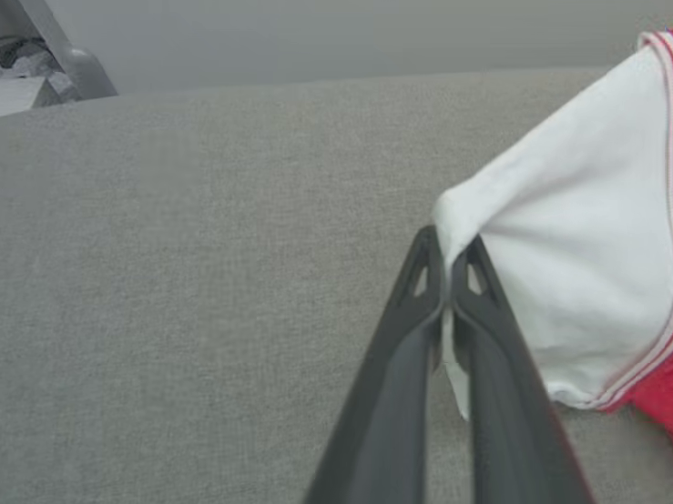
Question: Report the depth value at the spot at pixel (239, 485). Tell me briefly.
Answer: Approximately 23.0 centimetres.

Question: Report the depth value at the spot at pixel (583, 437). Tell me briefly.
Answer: Approximately 21.8 centimetres.

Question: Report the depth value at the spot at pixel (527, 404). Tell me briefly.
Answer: Approximately 6.1 centimetres.

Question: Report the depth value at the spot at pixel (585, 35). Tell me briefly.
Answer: Approximately 55.2 centimetres.

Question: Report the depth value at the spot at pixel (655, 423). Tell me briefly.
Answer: Approximately 21.6 centimetres.

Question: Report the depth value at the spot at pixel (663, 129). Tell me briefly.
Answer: Approximately 13.2 centimetres.

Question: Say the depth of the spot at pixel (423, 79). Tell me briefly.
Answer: Somewhere near 39.0 centimetres.

